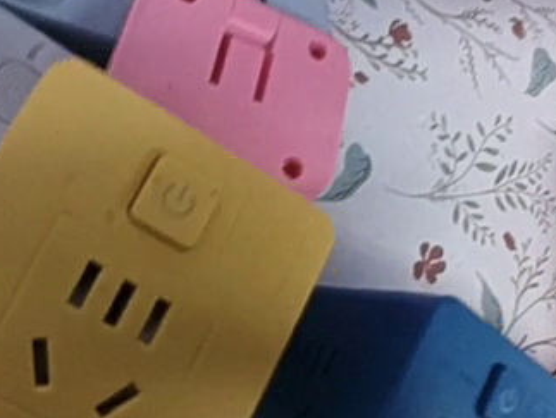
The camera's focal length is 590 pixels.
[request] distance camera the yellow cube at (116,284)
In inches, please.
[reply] 3.5 in
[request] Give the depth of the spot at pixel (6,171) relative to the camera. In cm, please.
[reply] 8.3 cm
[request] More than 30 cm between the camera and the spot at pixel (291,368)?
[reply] No
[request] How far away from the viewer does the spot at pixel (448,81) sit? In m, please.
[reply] 0.239 m
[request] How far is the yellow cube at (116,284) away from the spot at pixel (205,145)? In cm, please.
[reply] 2.7 cm
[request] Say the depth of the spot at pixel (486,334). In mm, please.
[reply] 121 mm
